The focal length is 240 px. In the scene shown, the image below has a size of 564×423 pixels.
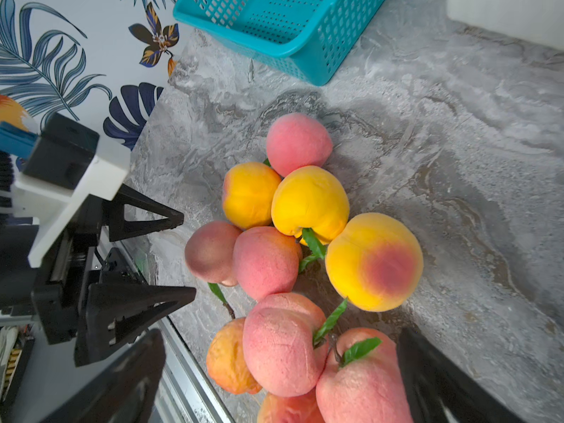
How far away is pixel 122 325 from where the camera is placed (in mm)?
196

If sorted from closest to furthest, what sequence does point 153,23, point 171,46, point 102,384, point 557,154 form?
point 102,384, point 557,154, point 153,23, point 171,46

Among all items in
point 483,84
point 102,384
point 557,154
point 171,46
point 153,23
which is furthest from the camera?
point 171,46

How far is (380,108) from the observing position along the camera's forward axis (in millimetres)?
285

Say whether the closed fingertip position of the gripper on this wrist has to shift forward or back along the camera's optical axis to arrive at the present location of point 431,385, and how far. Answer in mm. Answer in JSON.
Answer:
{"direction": "back", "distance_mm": 18}

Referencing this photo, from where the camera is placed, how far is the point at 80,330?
0.180 meters

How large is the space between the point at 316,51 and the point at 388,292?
0.248 metres

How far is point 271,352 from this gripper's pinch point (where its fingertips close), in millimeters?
113

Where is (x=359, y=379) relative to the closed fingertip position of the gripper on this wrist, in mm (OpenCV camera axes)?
(54, 63, 74)

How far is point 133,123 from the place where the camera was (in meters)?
0.632

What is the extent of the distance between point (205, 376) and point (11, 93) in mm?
615

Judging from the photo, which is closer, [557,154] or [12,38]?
[557,154]

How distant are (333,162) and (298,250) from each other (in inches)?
4.58

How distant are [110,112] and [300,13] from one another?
0.503 m

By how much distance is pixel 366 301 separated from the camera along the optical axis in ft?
0.608

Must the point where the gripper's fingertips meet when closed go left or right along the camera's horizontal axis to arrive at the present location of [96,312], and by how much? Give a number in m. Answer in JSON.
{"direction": "left", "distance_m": 0.131}

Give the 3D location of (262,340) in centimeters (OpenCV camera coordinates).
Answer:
(-1.6, 10.0, 19.9)

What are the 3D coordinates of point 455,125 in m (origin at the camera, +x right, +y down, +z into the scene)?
(0.178, -0.082, 0.239)

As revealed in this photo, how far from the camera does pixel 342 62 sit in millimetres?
329

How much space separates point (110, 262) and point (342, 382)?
1.672 ft

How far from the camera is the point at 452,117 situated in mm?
242

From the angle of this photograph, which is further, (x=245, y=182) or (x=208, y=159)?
(x=208, y=159)

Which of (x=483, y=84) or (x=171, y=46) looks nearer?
(x=483, y=84)

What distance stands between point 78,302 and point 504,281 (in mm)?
339

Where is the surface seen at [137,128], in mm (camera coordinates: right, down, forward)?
(-391, -212, 642)

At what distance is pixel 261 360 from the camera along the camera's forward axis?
0.195 meters

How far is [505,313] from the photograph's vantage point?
190 millimetres
